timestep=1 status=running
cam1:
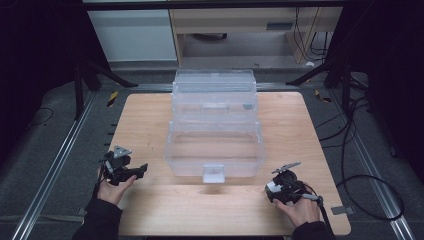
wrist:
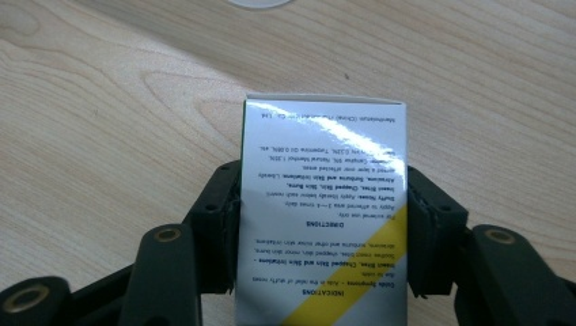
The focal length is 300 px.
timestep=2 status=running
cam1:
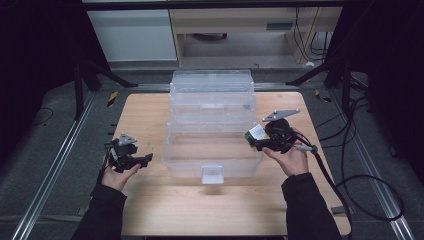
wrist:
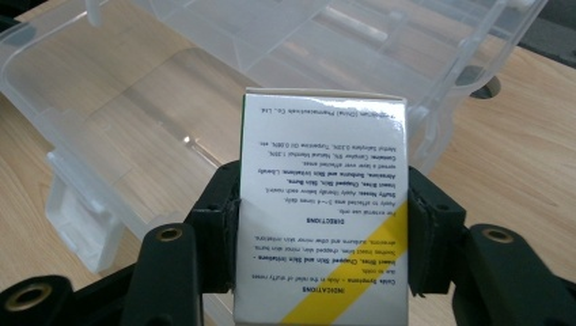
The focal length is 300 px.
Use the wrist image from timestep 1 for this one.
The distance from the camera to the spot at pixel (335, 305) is 3.0 inches.
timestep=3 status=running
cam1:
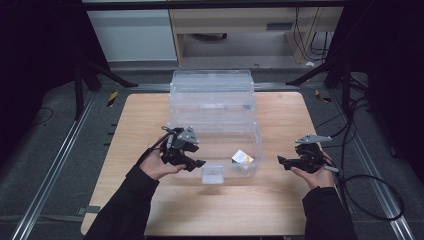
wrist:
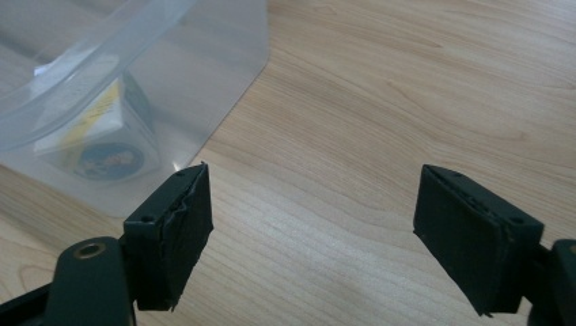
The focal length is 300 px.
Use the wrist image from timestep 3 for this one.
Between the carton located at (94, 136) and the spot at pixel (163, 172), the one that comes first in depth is the carton located at (94, 136).
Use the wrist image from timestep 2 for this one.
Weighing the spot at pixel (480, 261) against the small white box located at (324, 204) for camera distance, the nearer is the spot at pixel (480, 261).
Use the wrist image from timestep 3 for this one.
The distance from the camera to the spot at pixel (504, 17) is 10.0 inches.
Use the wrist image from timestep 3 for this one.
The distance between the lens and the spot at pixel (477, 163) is 7.4 inches.
